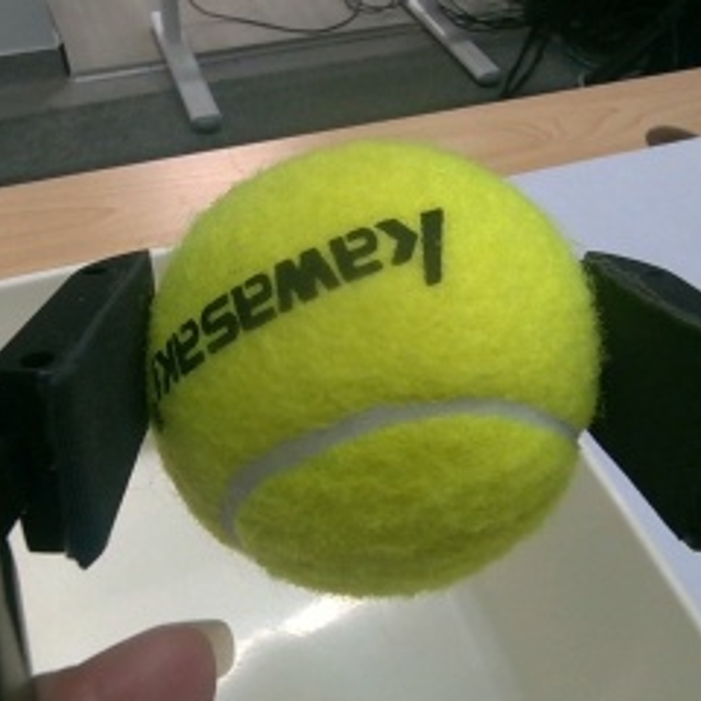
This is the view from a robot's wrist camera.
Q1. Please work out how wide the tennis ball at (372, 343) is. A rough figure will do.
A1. 0.07 metres.

